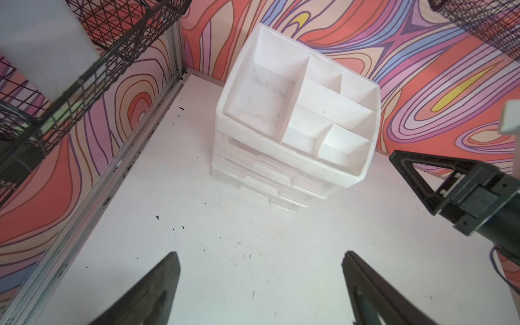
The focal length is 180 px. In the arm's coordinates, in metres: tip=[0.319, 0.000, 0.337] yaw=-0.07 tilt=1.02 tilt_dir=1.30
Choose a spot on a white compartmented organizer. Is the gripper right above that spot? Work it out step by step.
White compartmented organizer: pixel (298, 110)
Going straight down, the gripper lands at: (212, 268)
Error right in the picture ≈ 0.082 m
Error up in the picture ≈ 0.189 m
Picture right, in the arm's axes = (cos(yaw), sin(yaw)) = (cos(-0.07), sin(-0.07)) = (0.998, -0.070)
Picture up, in the arm's axes = (-sin(yaw), cos(yaw)) = (0.070, 0.998)
Move = error right × picture right + error up × picture up = 0.082 × (0.998, -0.070) + 0.189 × (0.070, 0.998) = (0.095, 0.183) m
Target = tip + move = (0.319, 0.000) + (0.095, 0.183) = (0.414, 0.183) m
Length of the move = √(0.095² + 0.183²) = 0.206 m
Lined up (within 0.02 m)? 0.206 ≥ 0.02, so no
